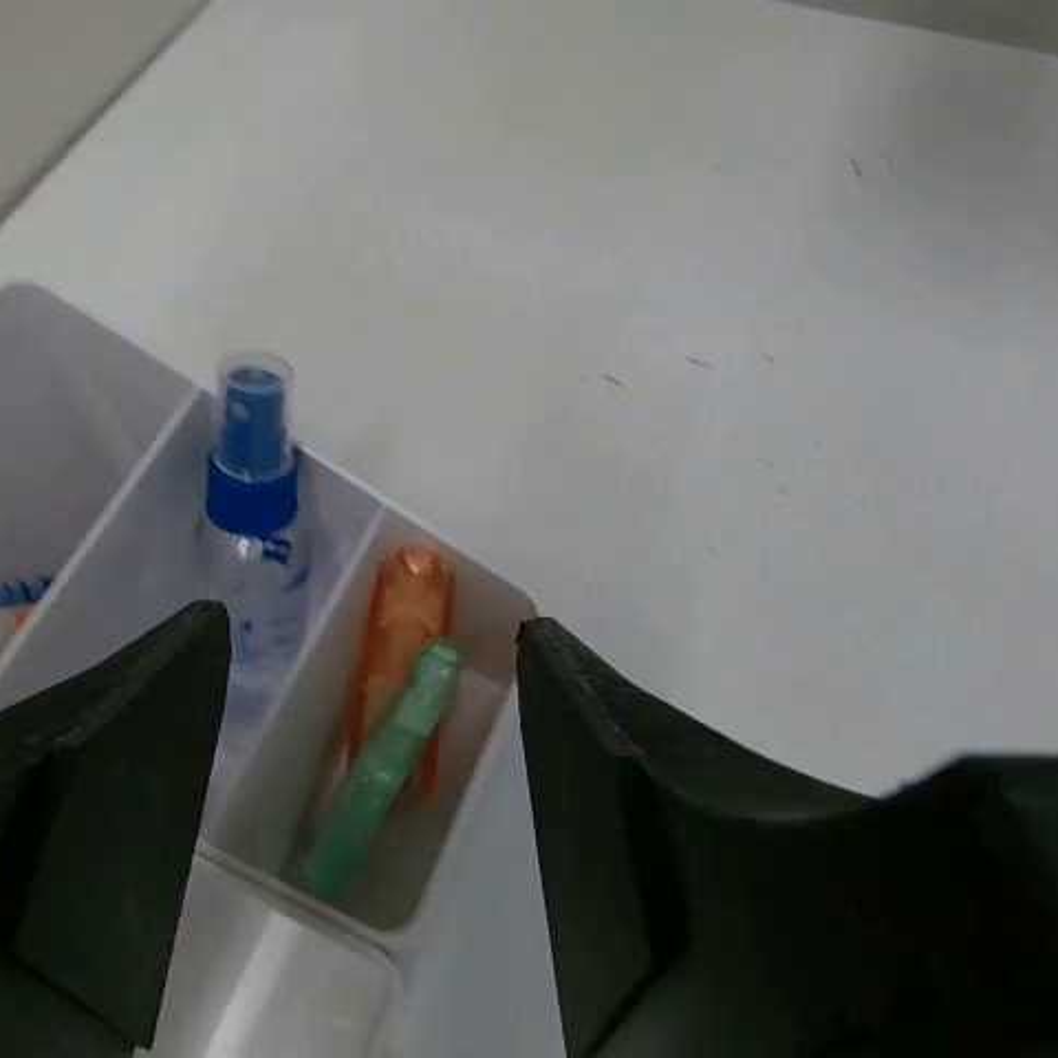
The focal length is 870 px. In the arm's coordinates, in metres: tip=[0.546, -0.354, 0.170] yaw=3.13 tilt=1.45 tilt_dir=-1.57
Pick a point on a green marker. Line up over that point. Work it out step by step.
Green marker: pixel (391, 754)
Where the gripper would land: (413, 829)
Gap right in the picture ~ -0.004 m
Gap up in the picture ~ 0.010 m
Picture right, in the arm's axes = (cos(yaw), sin(yaw)) = (cos(3.13), sin(3.13)) = (-1.000, 0.012)
Picture up, in the arm's axes = (-sin(yaw), cos(yaw)) = (-0.012, -1.000)
Move = gap right * picture right + gap up * picture up = -0.004 * (-1.000, 0.012) + 0.010 * (-0.012, -1.000) = (0.004, -0.010) m
Target = tip + move = (0.546, -0.354) + (0.004, -0.010) = (0.550, -0.364) m
Length of the move = sqrt(0.004**2 + (-0.010)**2) = 0.011 m
Already lined up (within 0.02 m)? 0.011 < 0.02, so yes
